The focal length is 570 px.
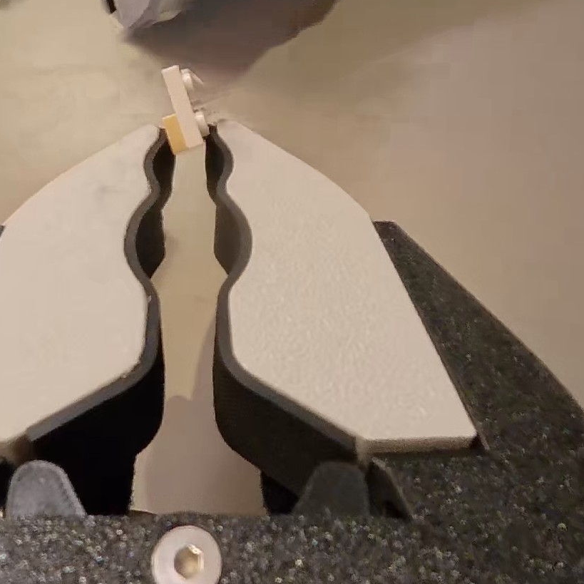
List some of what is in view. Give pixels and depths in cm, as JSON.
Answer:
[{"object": "grey table", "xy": [545, 155], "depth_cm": 19.3}]

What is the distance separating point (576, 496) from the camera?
7.0cm

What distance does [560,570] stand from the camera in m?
0.064

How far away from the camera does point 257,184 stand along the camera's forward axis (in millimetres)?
103

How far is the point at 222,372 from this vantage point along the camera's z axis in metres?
0.077

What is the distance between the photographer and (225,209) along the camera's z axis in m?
0.098

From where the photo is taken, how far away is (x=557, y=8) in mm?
209

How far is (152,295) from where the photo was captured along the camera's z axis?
0.081 m

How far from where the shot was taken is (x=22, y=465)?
0.063m
